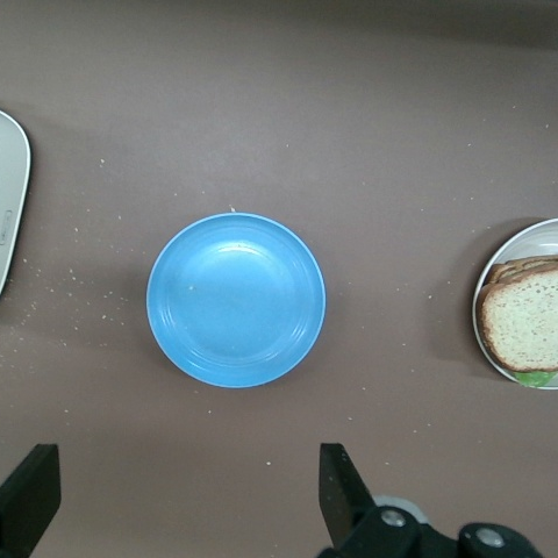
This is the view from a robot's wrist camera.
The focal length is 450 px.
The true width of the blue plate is 199 millimeters.
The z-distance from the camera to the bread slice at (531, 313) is 505 millimeters.
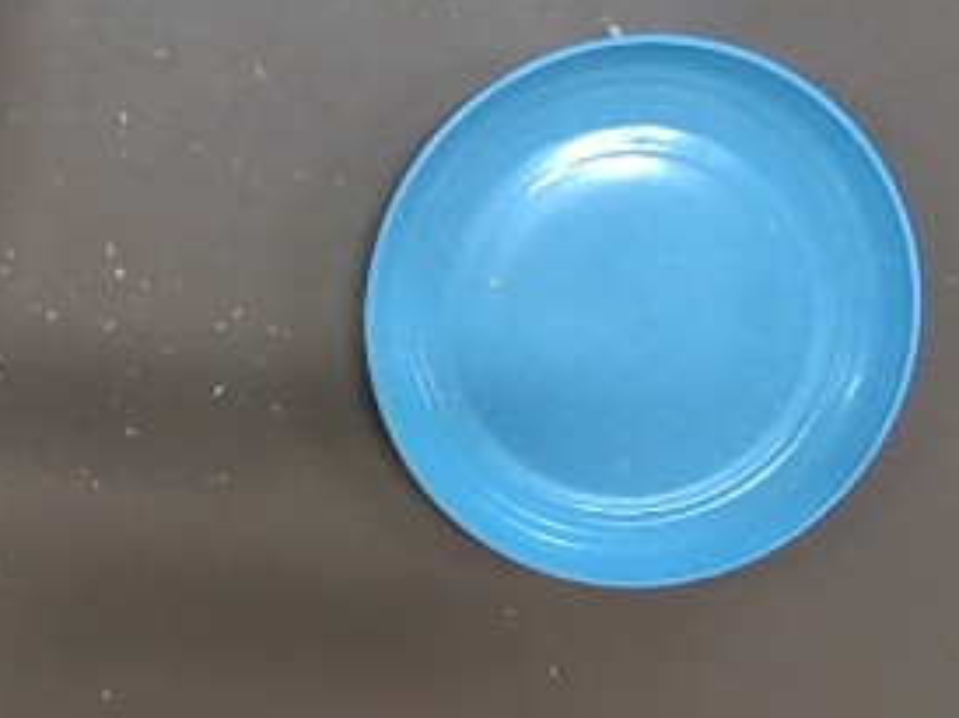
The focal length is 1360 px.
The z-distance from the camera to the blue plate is 496 millimeters.
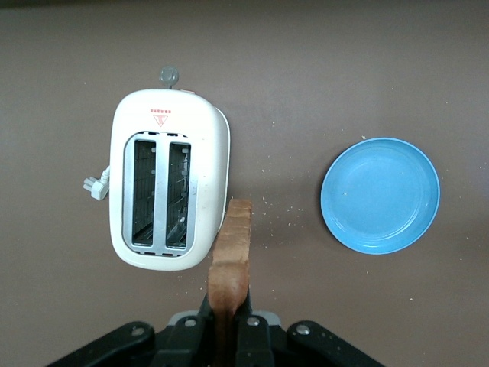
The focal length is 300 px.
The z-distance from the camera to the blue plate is 506 millimeters.
